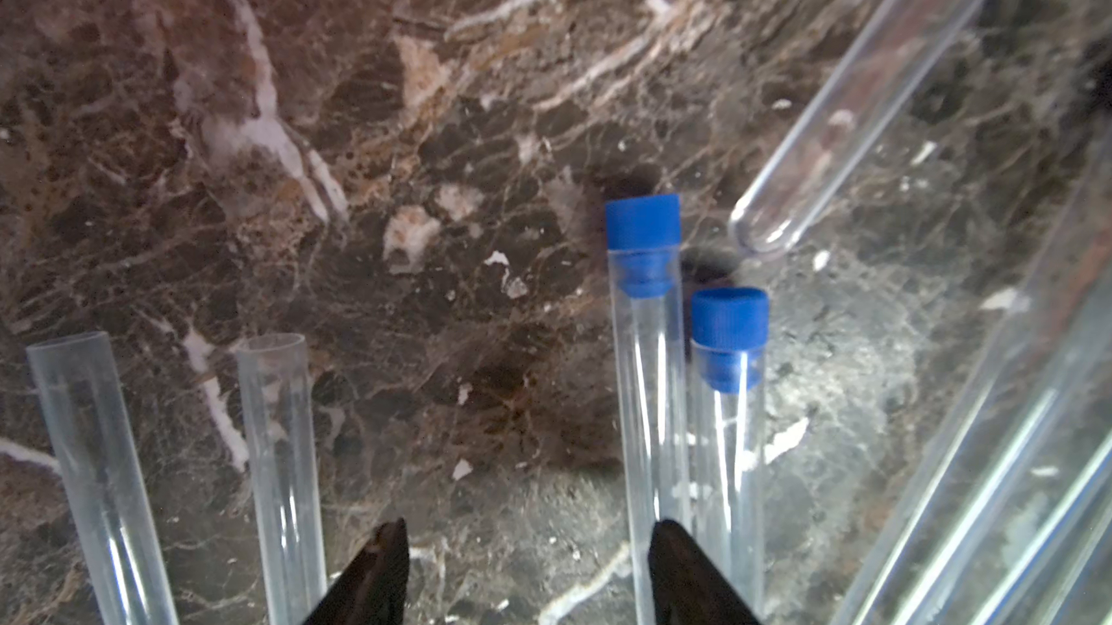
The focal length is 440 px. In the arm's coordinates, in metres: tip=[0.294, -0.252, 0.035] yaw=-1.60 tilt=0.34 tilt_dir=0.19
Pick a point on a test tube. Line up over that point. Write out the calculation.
Test tube: pixel (274, 381)
Where the gripper would land: (528, 486)
Offset right in the image ≈ -0.068 m
Offset up in the image ≈ 0.026 m
Image right, in the arm's axes = (cos(yaw), sin(yaw)) = (cos(-1.60), sin(-1.60)) = (-0.029, -1.000)
Image up, in the arm's axes = (-sin(yaw), cos(yaw)) = (1.000, -0.029)
Move = offset right · image right + offset up · image up = -0.068 · (-0.029, -1.000) + 0.026 · (1.000, -0.029) = (0.028, 0.067) m
Goal = tip + move = (0.294, -0.252) + (0.028, 0.067) = (0.322, -0.185) m
Distance to move = √(0.028² + 0.067²) = 0.073 m
Lined up to begin with (within 0.02 m)? 0.073 ≥ 0.02, so no
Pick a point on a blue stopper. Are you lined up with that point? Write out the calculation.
Blue stopper: pixel (642, 219)
Where the gripper would land: (528, 486)
Offset right in the image ≈ 0.024 m
Offset up in the image ≈ 0.066 m
Image right, in the arm's axes = (cos(yaw), sin(yaw)) = (cos(-1.60), sin(-1.60)) = (-0.029, -1.000)
Image up, in the arm's axes = (-sin(yaw), cos(yaw)) = (1.000, -0.029)
Move = offset right · image right + offset up · image up = 0.024 · (-0.029, -1.000) + 0.066 · (1.000, -0.029) = (0.065, -0.026) m
Goal = tip + move = (0.294, -0.252) + (0.065, -0.026) = (0.359, -0.278) m
Distance to move = √(0.065² + (-0.026)²) = 0.070 m
Lined up (within 0.02 m)? 0.070 ≥ 0.02, so no
